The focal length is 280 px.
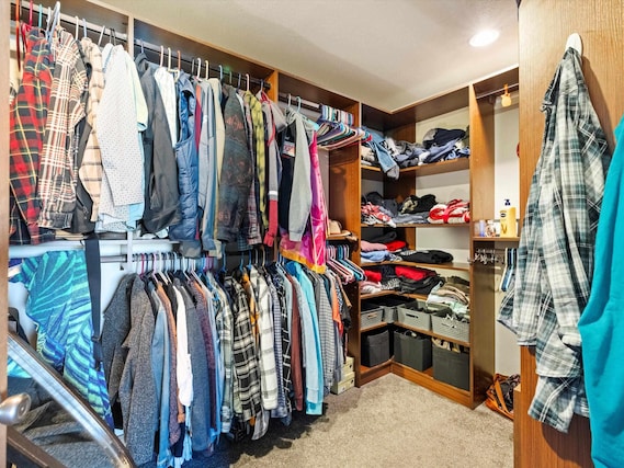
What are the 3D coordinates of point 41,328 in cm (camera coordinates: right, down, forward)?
(-113, 39, 113)

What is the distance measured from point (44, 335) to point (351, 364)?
6.29 ft

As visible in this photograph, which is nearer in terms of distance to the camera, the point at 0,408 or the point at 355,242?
the point at 0,408

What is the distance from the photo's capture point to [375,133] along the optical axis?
269 centimetres

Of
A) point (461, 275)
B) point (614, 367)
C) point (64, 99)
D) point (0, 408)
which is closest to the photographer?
point (0, 408)

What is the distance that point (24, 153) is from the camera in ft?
3.16

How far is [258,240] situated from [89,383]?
0.92m

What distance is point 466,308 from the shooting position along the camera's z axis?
2124 millimetres

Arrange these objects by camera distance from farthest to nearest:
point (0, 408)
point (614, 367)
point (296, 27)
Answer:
point (296, 27) > point (614, 367) > point (0, 408)

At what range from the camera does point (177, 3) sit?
57.4 inches

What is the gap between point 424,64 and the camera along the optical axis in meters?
2.06

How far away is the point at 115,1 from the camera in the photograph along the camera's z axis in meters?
1.41

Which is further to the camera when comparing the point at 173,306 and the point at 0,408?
the point at 173,306

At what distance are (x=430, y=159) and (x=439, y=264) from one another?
86 cm

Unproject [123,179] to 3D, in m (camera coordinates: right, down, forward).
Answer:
(-0.75, -0.22, 1.09)

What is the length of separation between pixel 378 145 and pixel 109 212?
6.68 feet

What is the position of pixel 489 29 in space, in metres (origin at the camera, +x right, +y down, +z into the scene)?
(1.04, -1.21, 1.72)

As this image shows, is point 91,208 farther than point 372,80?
No

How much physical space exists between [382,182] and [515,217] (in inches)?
47.6

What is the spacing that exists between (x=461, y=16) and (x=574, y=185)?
55.0 inches

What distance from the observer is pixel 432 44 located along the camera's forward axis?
72.4 inches

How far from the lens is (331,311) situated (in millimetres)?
1813

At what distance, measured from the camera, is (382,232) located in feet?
8.96
